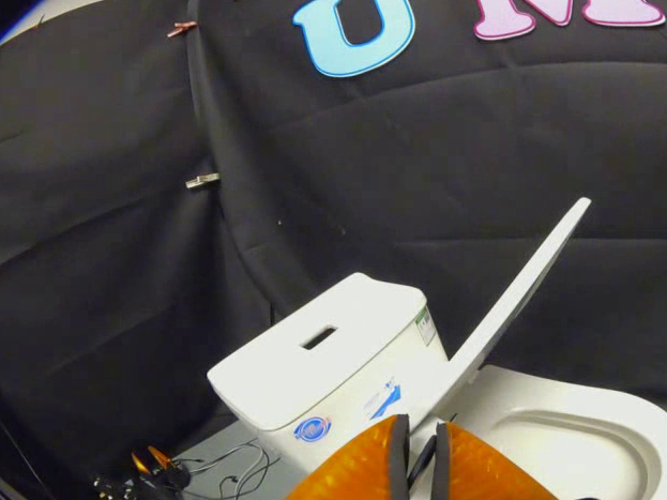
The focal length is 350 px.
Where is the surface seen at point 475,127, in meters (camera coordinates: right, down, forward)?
(0.263, -0.283, 0.612)

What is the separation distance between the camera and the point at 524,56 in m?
0.479

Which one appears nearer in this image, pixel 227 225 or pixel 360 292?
pixel 360 292

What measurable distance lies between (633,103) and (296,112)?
0.824m

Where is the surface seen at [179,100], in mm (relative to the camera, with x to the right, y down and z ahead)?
(-593, -617, 1076)

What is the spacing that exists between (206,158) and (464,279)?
970 millimetres

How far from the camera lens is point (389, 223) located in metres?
0.869

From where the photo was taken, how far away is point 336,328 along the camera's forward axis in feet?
1.786

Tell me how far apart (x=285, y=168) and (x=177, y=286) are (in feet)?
1.813

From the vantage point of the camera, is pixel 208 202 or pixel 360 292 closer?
pixel 360 292

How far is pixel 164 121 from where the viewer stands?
1032 millimetres

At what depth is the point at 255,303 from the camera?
1.287 meters

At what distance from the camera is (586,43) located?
38.5 centimetres

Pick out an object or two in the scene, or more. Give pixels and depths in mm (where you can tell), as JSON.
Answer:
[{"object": "lid", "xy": [526, 294]}, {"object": "bowl", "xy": [585, 450]}, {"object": "tank", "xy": [328, 364], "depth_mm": 454}]

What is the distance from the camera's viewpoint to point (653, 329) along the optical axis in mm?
484

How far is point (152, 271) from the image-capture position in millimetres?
1025

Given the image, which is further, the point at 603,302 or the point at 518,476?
the point at 603,302

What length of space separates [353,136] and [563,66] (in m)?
0.517
